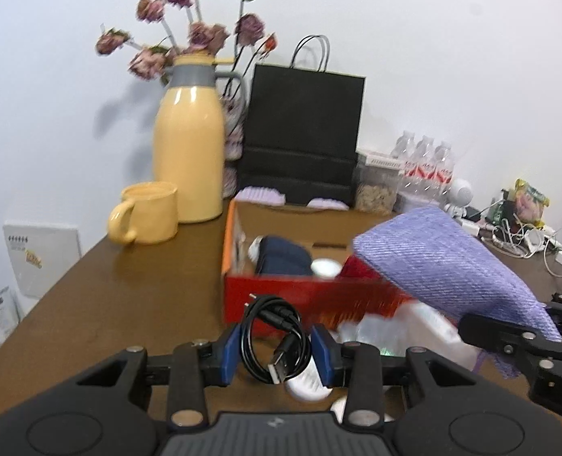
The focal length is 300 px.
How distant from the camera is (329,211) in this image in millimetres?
476

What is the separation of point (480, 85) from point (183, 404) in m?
1.01

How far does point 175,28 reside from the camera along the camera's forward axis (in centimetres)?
64.1

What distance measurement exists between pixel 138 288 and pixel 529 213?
1.14 meters

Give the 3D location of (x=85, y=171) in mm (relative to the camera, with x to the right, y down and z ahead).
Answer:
(-597, -188, 772)

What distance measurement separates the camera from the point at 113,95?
0.70 metres

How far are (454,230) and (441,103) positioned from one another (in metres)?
0.74

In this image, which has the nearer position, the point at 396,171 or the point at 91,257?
the point at 91,257

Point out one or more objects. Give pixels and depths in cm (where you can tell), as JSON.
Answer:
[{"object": "yellow jug", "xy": [189, 146], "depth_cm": 49.6}, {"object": "coiled black USB cable", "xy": [276, 341]}, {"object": "brown desk", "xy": [135, 283], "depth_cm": 34.0}]

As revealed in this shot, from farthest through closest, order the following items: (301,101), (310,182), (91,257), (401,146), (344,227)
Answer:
(401,146), (310,182), (301,101), (344,227), (91,257)

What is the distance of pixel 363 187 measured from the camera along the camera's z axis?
68.8 cm

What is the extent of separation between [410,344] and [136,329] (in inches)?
10.23

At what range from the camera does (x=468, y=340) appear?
138 mm

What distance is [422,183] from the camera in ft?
2.47

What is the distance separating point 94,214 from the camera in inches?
32.25

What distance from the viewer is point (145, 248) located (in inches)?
16.96

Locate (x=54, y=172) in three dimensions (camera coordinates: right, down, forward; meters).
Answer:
(-0.733, -0.204, 0.765)

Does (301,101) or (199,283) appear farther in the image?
(301,101)
